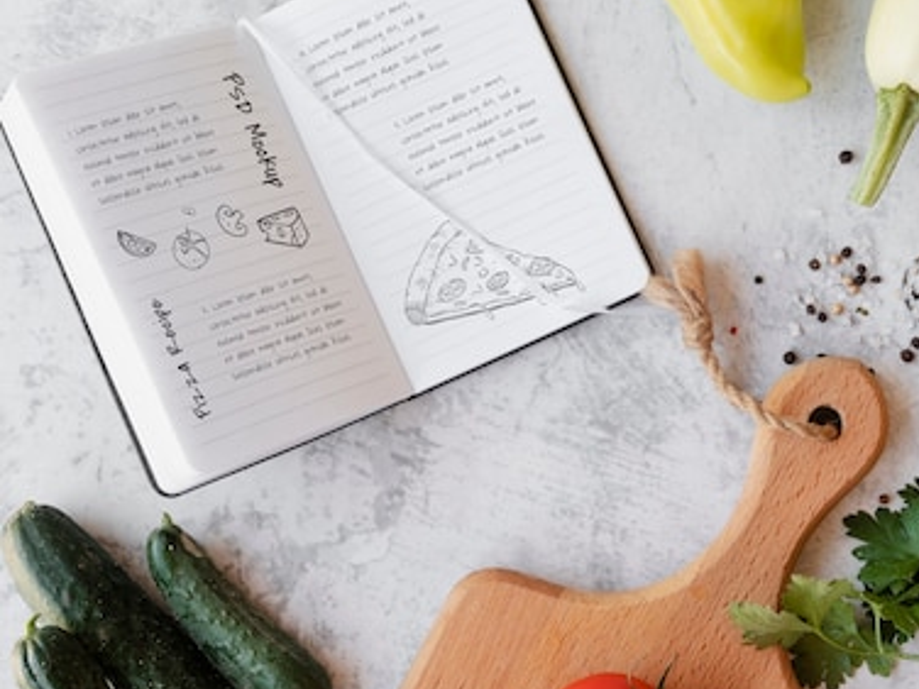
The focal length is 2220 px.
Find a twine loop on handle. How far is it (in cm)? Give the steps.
Location: (702, 343)
Edge pixels: (663, 277), (815, 441)
Size in the image = sqrt((815 - 663)^2 + (441 - 277)^2) = 224 px
Physical size: about 8.3 cm
Depth = focal length * physical size / size in the image = 2220 * 8.3 / 224 = 82.3 cm
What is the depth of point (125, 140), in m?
0.80
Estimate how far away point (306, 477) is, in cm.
85.4
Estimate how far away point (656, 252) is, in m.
0.85
